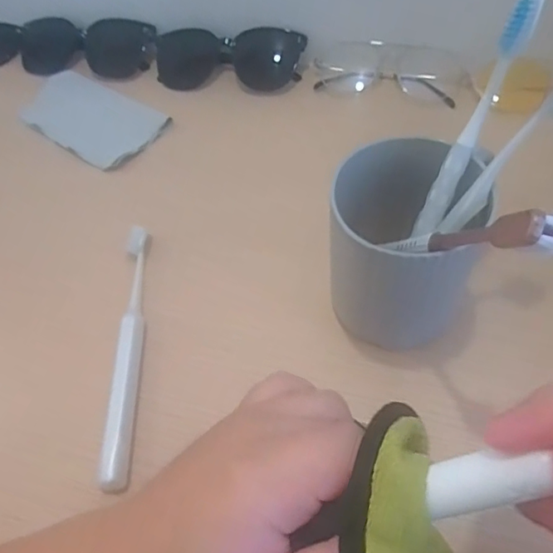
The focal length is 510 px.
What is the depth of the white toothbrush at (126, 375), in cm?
32.6
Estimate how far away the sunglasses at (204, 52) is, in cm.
46.5
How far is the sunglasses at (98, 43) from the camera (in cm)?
49.0
